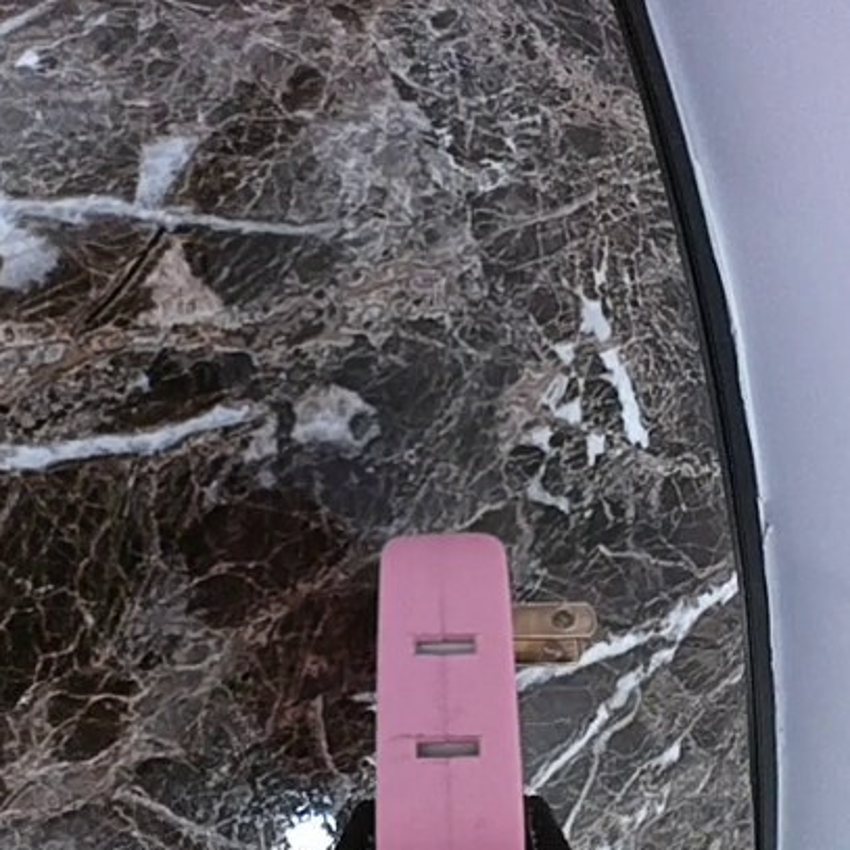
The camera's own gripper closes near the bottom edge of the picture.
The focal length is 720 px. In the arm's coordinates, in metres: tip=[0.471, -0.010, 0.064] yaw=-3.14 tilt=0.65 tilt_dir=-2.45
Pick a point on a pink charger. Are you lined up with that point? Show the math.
Pink charger: at (450, 725)
Where the gripper would land if it went straight down: (328, 718)
Error right in the image ~ -0.004 m
Error up in the image ~ 0.020 m
Image right, in the arm's axes = (cos(yaw), sin(yaw)) = (cos(-3.14), sin(-3.14)) = (-1.000, -0.002)
Image up, in the arm's axes = (-sin(yaw), cos(yaw)) = (0.002, -1.000)
Move = error right * image right + error up * image up = -0.004 * (-1.000, -0.002) + 0.020 * (0.002, -1.000) = (0.004, -0.020) m
Goal = tip + move = (0.471, -0.010) + (0.004, -0.020) = (0.475, -0.030) m
Distance to move = sqrt(0.004**2 + (-0.020)**2) = 0.02040 m
Lined up (within 0.02 m)? 0.02040 >= 0.02, so no
